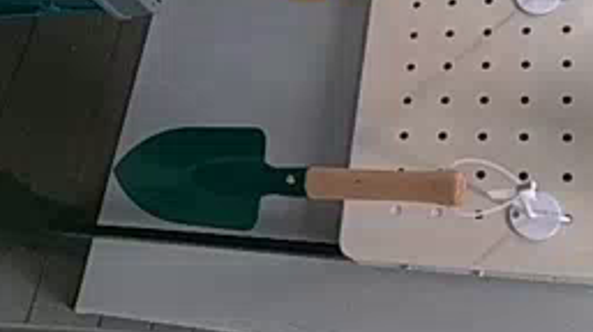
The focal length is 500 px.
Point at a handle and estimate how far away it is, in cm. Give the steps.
Pixel: (428, 187)
Opposite edges: (305, 184), (464, 188)
Span in the image = √((464 − 305)² + (188 − 184)²) = 159 px
Physical span ≈ 8.9 cm
Distance from the camera = focal length × physical span ÷ span in the image = 500 × 8.9 ÷ 159 = 28.0 cm
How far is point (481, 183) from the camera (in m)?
0.351
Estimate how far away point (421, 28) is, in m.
0.401
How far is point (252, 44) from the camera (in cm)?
48.5
